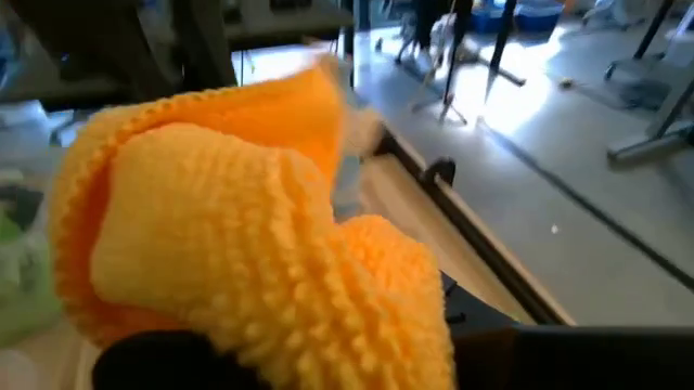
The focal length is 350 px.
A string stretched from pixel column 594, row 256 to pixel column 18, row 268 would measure 191 cm.
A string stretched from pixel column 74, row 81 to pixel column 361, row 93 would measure 227 cm.
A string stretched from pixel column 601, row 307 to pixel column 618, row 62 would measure 266 cm.
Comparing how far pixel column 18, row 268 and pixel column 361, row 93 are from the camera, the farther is pixel column 361, row 93.
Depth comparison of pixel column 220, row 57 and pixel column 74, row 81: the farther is pixel column 74, row 81.
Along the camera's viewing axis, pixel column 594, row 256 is 159 cm out.
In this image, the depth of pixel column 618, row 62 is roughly 305 cm.
